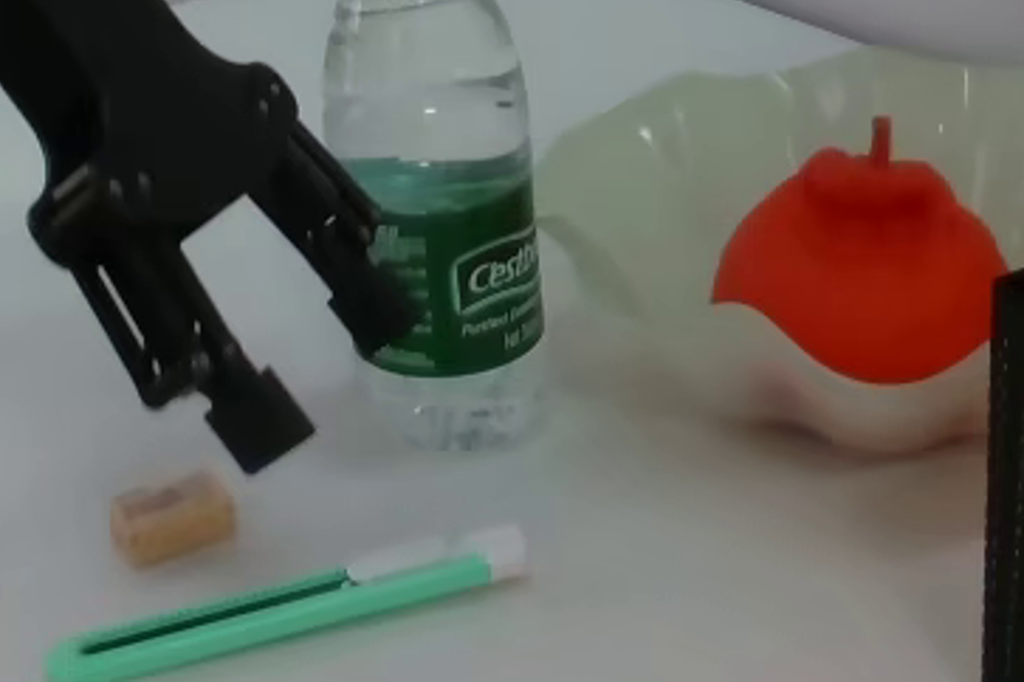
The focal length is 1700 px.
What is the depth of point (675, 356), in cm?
48.8
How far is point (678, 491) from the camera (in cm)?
48.3
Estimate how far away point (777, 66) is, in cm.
78.1
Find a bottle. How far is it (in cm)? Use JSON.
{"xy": [424, 97], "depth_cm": 47.5}
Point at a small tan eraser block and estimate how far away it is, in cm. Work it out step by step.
Position in the image: (156, 525)
Opposite edges: (115, 536), (231, 502)
Size in the image = √((231 − 115)² + (536 − 502)²) = 121 px
Actual size ≈ 3.4 cm
Depth = focal length × actual size / size in the image = 1700 × 3.4 / 121 = 47.8 cm
